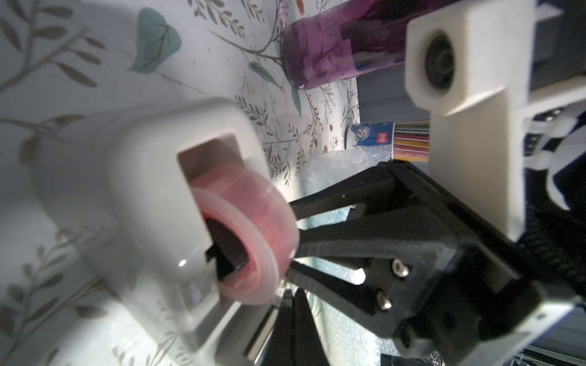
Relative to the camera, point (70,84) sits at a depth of 7 cm.
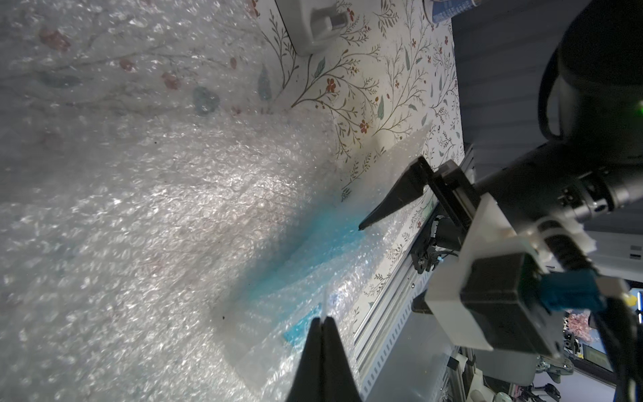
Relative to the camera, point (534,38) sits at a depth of 46 cm.
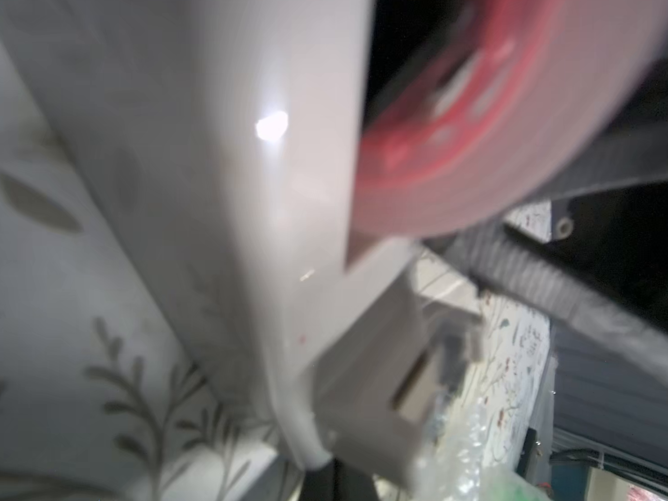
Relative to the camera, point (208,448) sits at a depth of 7 cm.
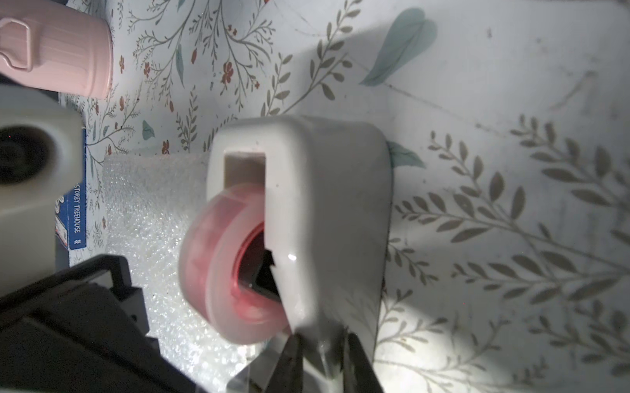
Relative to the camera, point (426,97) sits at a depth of 10 cm.
